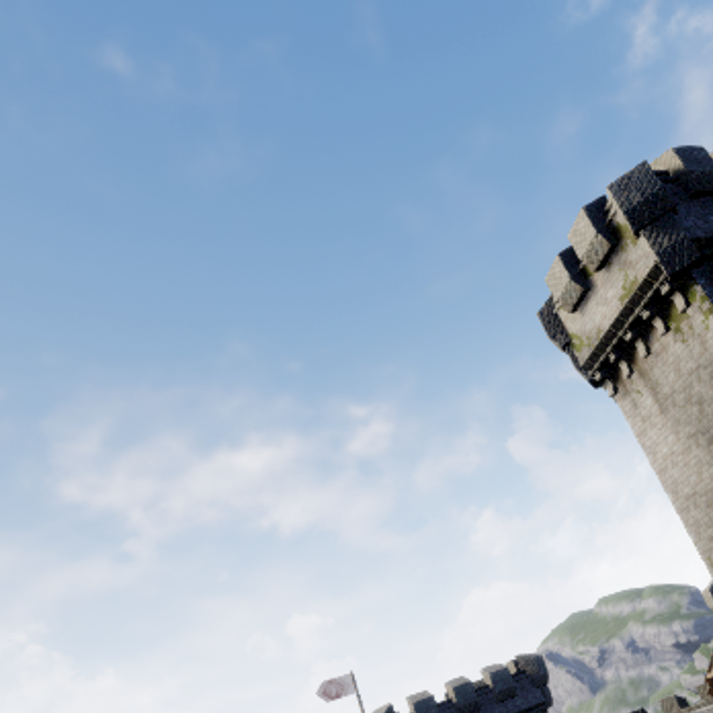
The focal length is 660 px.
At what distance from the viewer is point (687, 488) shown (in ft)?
65.9

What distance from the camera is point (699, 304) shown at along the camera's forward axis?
61.9ft

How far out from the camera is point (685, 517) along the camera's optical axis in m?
20.3

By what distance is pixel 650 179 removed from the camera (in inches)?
787

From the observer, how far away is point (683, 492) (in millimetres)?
20284

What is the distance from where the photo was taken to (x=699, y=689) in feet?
127

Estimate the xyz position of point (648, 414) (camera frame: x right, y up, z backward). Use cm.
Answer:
(1024, -206, -2157)

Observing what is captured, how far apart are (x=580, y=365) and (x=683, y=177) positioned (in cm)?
723

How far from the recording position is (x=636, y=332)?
21450 millimetres

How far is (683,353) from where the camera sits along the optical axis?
1969 cm

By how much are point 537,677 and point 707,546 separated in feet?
74.7

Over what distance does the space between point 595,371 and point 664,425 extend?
3.52 m

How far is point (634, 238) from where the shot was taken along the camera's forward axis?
67.4 feet

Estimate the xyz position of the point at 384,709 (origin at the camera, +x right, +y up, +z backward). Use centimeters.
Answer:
(166, -2070, -3599)

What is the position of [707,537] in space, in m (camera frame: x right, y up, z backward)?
(11.50, -5.90, -19.38)
